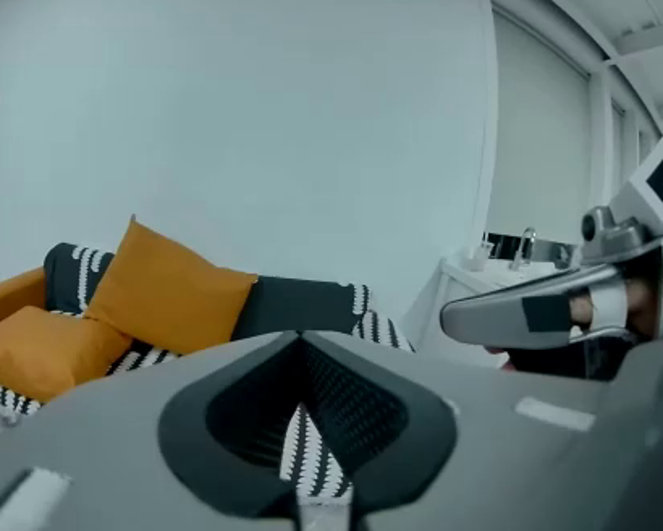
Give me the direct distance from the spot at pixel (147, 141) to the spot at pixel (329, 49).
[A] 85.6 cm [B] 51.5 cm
[A]

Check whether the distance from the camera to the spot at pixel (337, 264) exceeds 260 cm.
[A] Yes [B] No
[B]

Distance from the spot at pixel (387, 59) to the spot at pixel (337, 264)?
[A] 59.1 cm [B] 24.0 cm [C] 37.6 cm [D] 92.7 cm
[D]

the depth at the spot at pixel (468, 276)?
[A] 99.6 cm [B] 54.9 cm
[A]

